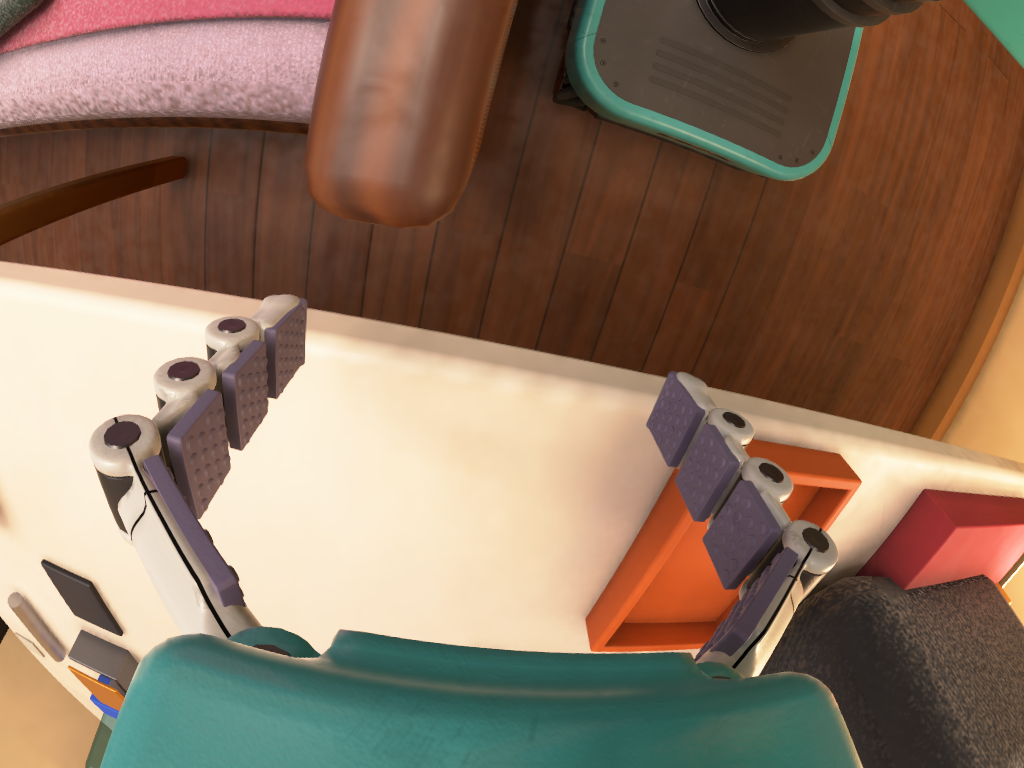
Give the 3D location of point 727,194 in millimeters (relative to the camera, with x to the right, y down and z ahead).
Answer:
(456, -401, 895)

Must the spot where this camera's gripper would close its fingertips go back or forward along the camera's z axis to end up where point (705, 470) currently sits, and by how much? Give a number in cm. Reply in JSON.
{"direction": "back", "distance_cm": 2.8}

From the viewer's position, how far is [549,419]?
0.766 feet

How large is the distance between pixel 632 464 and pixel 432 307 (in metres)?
0.81

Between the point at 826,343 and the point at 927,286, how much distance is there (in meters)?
0.41

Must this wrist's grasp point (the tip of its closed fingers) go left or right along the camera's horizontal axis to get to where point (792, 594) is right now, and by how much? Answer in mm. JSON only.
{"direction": "right", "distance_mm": 66}

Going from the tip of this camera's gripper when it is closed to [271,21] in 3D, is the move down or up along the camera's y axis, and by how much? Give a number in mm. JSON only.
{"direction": "up", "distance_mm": 313}

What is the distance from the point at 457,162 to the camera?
0.716ft

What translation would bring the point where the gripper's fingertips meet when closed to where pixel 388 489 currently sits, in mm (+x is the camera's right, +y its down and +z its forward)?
(-60, 63, 103)

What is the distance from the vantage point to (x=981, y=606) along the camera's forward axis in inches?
10.50

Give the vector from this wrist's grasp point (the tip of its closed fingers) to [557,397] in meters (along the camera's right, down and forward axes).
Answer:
(0.029, 0.012, 0.079)

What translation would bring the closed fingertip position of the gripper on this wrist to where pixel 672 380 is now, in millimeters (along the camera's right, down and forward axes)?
(59, 5, 0)

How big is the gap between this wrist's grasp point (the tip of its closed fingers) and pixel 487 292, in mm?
861

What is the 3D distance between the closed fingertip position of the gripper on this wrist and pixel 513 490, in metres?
0.12

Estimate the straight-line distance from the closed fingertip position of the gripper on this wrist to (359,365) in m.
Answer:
0.09

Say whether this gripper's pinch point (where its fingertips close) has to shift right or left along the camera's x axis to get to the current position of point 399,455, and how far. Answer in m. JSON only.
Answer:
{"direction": "left", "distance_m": 0.050}

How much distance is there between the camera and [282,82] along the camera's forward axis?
34.2cm

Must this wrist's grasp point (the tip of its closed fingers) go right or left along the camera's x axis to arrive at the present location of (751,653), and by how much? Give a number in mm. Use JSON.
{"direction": "right", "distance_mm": 49}

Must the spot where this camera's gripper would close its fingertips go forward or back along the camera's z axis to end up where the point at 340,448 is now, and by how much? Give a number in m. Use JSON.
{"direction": "forward", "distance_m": 0.087}

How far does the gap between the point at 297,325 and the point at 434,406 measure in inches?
4.11
